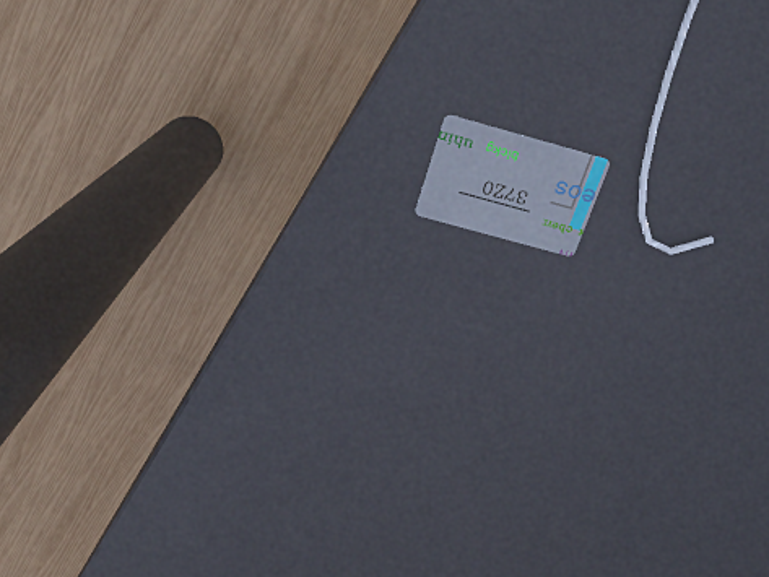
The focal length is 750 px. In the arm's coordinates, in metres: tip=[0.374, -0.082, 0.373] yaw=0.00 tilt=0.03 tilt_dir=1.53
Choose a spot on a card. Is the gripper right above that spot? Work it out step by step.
Card: at (511, 186)
Where the gripper would land: (382, 86)
Offset right in the image ≈ 0.064 m
Offset up in the image ≈ -0.050 m
Image right, in the arm's axes = (cos(yaw), sin(yaw)) = (cos(0.00), sin(0.00)) = (1.000, 0.000)
Image up, in the arm's axes = (-sin(yaw), cos(yaw)) = (0.000, 1.000)
Move = offset right * image right + offset up * image up = 0.064 * (1.000, 0.000) + (-0.050) * (0.000, 1.000) = (0.064, -0.050) m
Target = tip + move = (0.374, -0.082) + (0.064, -0.050) = (0.438, -0.132) m
Length of the move = sqrt(0.064^2 + (-0.050)^2) = 0.081 m
Lined up (within 0.02 m)? 0.081 >= 0.02, so no
